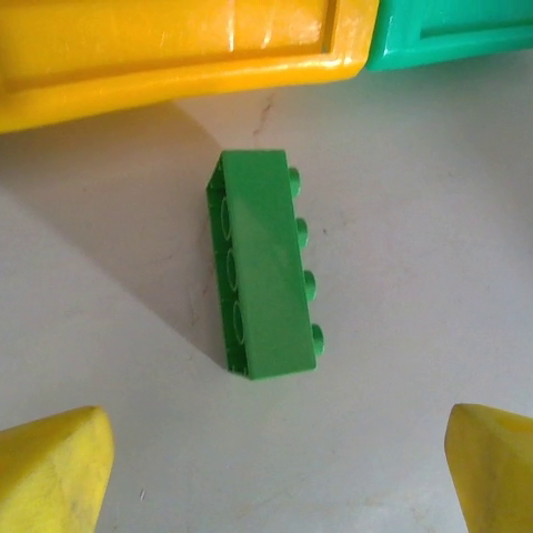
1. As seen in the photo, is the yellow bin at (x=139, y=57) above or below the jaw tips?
Above.
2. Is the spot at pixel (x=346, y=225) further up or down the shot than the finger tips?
Up.
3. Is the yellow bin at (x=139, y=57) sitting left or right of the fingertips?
Left.
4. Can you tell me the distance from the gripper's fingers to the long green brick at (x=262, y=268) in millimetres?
43 mm.
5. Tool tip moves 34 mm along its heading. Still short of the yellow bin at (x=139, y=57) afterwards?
Yep.
